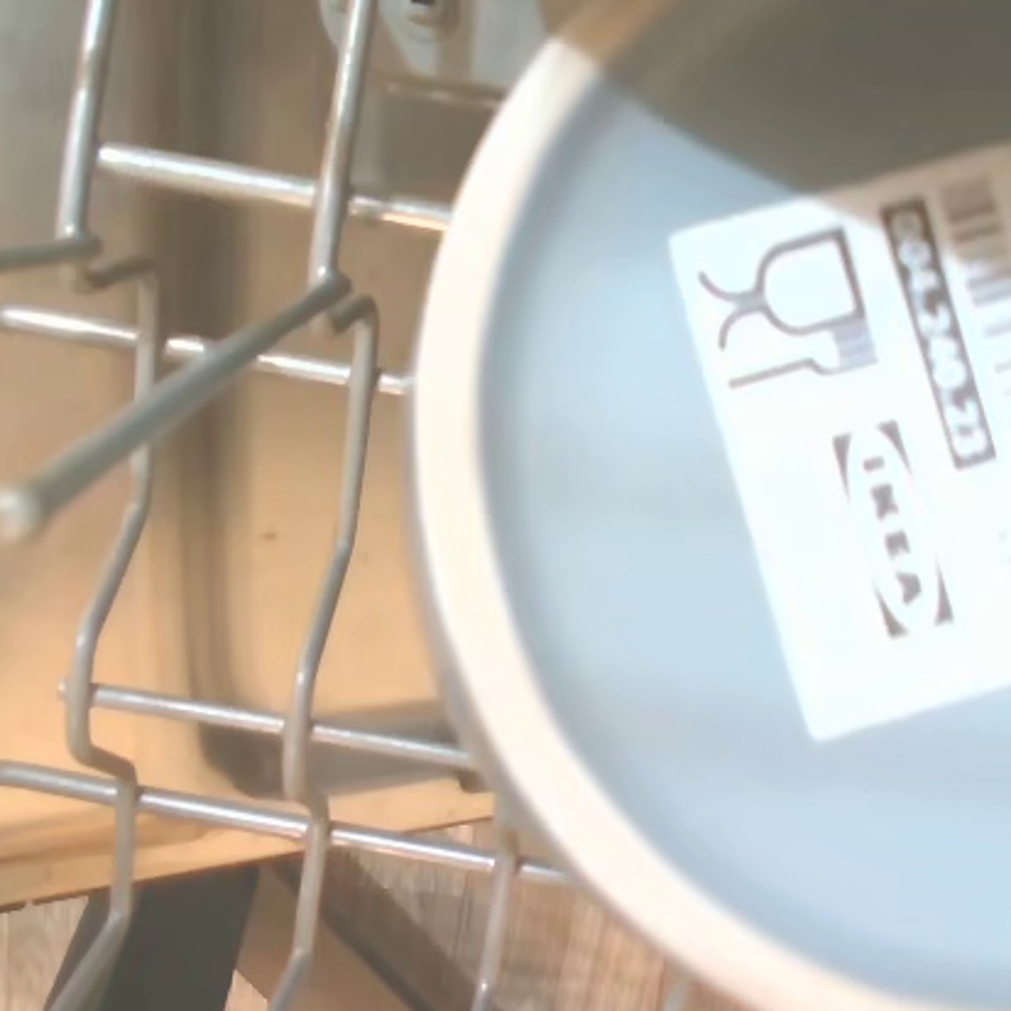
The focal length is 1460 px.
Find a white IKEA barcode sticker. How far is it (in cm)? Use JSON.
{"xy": [904, 343], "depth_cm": 9.4}
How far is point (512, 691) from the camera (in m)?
0.09
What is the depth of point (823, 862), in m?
0.09
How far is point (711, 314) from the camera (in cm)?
9.4
